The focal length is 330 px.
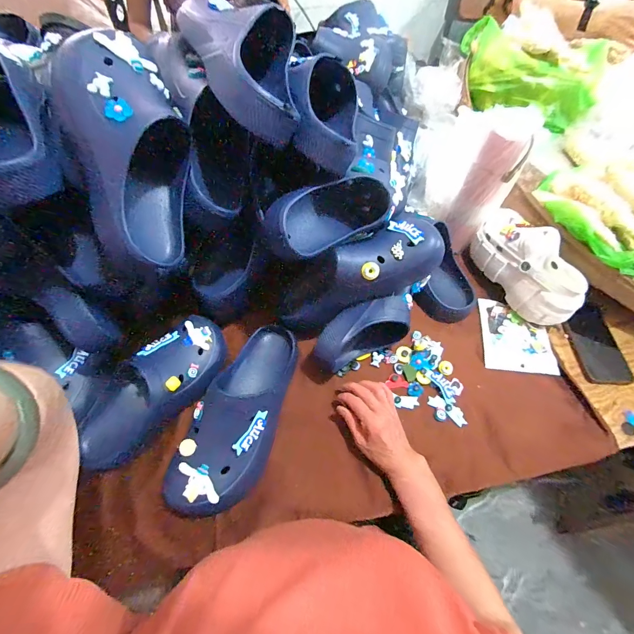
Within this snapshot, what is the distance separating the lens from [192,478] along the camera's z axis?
0.408 meters

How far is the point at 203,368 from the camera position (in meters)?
0.503

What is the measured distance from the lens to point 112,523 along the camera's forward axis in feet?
1.344

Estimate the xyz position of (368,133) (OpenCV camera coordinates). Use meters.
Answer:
(0.088, -0.315, 0.557)

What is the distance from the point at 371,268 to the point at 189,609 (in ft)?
1.284

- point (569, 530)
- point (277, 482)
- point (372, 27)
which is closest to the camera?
point (277, 482)

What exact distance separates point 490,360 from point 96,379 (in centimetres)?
63.3

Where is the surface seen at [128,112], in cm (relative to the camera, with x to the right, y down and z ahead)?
(-19.3, -20.9, 33.2)

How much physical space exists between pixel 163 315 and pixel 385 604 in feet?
1.462

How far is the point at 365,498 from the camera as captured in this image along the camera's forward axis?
1.534 ft

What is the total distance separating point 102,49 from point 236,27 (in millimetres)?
146

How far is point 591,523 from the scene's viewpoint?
36.33 inches

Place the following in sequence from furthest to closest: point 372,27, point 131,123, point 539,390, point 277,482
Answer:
point 372,27 > point 539,390 > point 277,482 > point 131,123

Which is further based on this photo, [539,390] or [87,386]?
[539,390]

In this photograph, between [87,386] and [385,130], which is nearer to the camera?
[87,386]

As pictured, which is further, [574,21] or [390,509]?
[574,21]

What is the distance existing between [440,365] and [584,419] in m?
0.228

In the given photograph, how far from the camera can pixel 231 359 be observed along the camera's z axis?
0.523 meters

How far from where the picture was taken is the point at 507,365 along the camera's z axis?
55.4cm

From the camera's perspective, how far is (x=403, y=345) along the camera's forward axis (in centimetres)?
57.8

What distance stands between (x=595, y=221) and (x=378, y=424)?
485 mm

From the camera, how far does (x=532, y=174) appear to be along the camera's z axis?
0.726 metres

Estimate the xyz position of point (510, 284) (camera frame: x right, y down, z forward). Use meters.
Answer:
(0.353, -0.060, 0.594)
